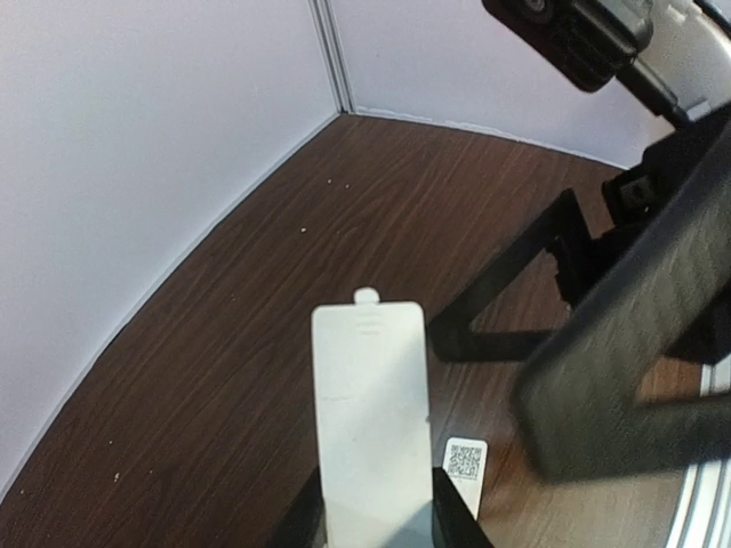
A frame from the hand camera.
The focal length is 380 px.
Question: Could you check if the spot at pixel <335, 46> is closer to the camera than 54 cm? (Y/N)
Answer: N

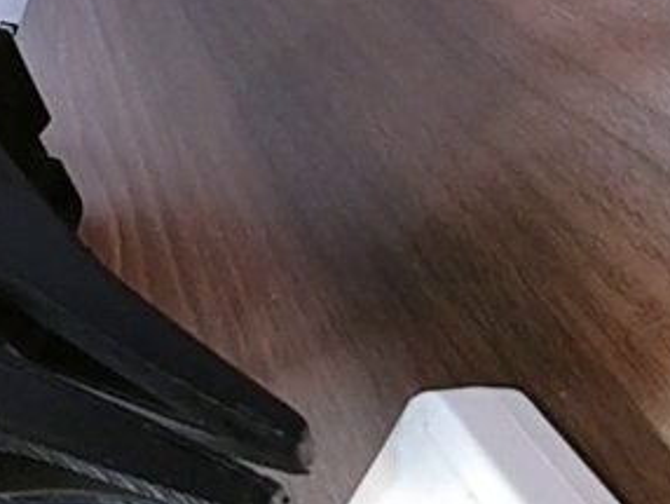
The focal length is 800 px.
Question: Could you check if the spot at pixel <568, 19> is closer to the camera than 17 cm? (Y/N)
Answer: Y

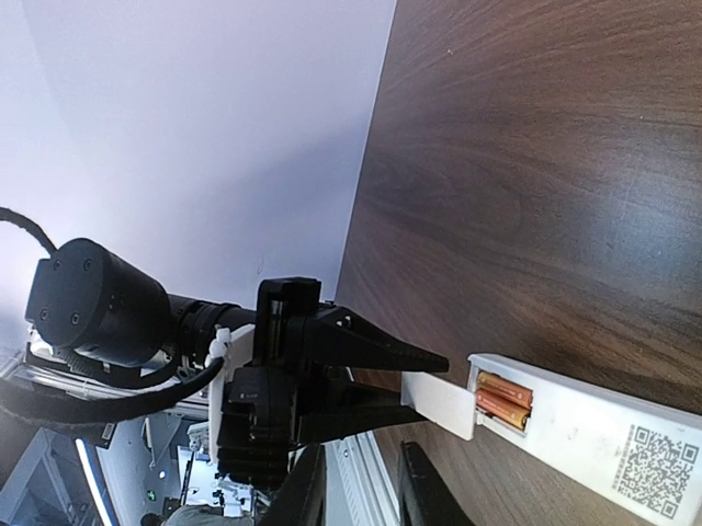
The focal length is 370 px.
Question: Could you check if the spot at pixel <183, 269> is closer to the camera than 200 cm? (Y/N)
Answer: Y

